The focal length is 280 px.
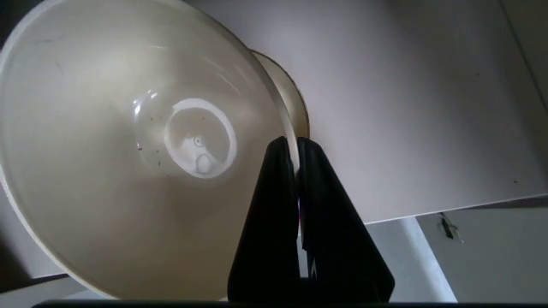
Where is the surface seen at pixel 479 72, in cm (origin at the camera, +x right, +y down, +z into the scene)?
(13.7, -5.4, 18.4)

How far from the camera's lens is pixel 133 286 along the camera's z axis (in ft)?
0.531

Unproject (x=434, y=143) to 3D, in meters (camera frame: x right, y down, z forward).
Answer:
(0.108, -0.007, 0.186)

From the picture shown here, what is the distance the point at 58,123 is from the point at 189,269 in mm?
115

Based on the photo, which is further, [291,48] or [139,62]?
[291,48]

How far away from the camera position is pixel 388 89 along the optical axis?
19.8 centimetres

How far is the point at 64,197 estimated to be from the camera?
167mm

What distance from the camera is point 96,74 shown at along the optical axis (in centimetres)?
16.3

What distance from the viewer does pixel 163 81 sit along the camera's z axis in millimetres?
179

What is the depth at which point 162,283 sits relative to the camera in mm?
165

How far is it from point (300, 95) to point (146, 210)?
13.5 centimetres

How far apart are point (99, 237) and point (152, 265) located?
3.7 centimetres

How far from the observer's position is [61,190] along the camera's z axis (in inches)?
6.57

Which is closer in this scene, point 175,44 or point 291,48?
point 175,44

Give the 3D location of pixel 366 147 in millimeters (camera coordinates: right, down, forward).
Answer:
(65, -5, 194)

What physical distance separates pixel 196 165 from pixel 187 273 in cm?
7.0

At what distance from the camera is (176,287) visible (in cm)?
16.2

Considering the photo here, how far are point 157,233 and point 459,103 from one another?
216 millimetres

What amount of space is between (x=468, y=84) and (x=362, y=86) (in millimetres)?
67

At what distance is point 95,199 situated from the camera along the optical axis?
0.178 m
